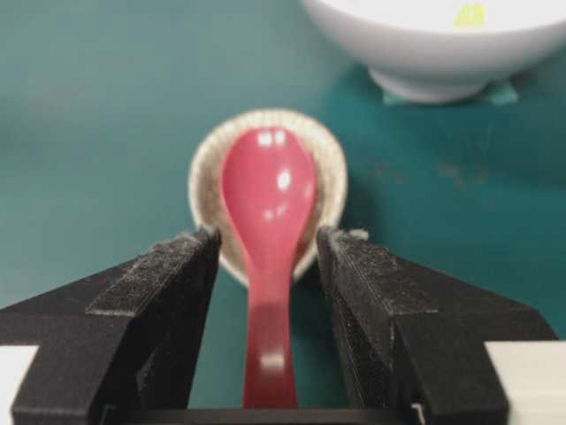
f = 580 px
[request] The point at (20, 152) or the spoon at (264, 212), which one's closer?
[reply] spoon at (264, 212)
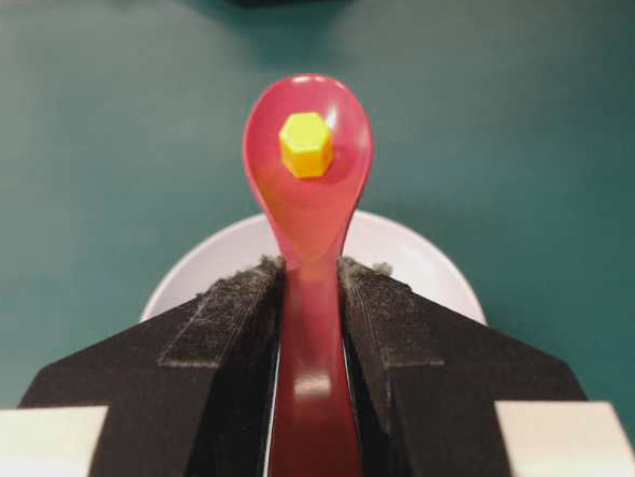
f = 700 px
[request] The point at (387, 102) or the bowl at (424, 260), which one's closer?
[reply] bowl at (424, 260)
